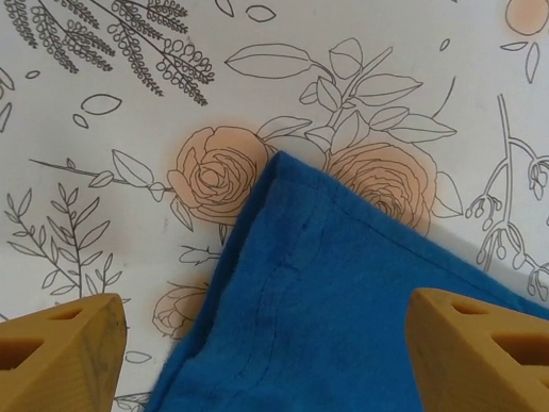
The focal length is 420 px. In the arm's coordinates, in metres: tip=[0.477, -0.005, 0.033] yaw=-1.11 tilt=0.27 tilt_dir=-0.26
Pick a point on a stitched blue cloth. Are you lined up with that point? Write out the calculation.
Stitched blue cloth: pixel (298, 329)
Going straight down, the gripper lands at: (251, 268)
Gap right in the image ≈ 0.013 m
Gap up in the image ≈ -0.021 m
Image right, in the arm's axes = (cos(yaw), sin(yaw)) = (cos(-1.11), sin(-1.11)) = (0.445, -0.896)
Image up, in the arm's axes = (-sin(yaw), cos(yaw)) = (0.896, 0.445)
Move = gap right × image right + gap up × image up = 0.013 × (0.445, -0.896) + (-0.021) × (0.896, 0.445) = (-0.013, -0.021) m
New position = tip + move = (0.477, -0.005) + (-0.013, -0.021) = (0.464, -0.026) m
Length of the move = √((-0.013)² + (-0.021)²) = 0.025 m
Lined up (within 0.02 m)? 0.025 ≥ 0.02, so no
